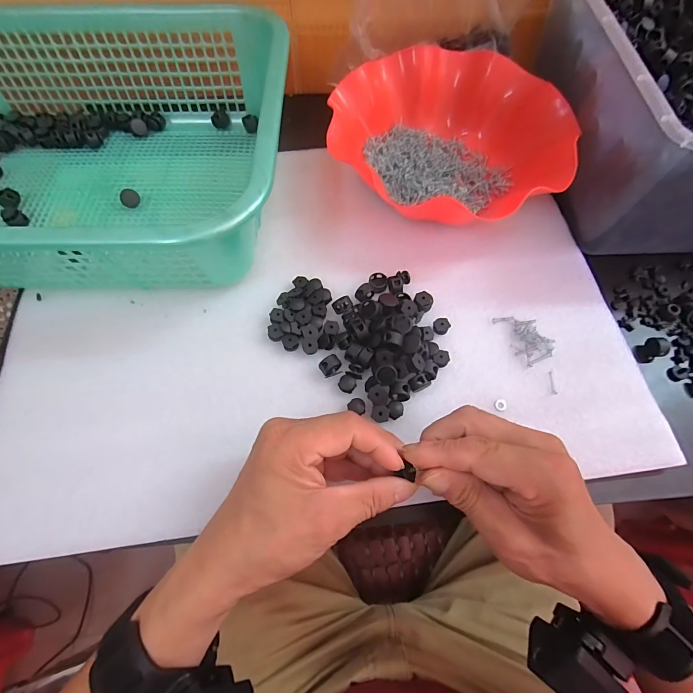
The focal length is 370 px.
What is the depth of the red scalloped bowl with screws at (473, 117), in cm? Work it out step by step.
Endpoints: (326, 133), (581, 133)
Actual size ≈ 25.6 cm
Apparent size = 581 - 326 = 255 px
Distance from the camera = focal length * actual size / apparent size = 370 * 25.6 / 255 = 37.1 cm
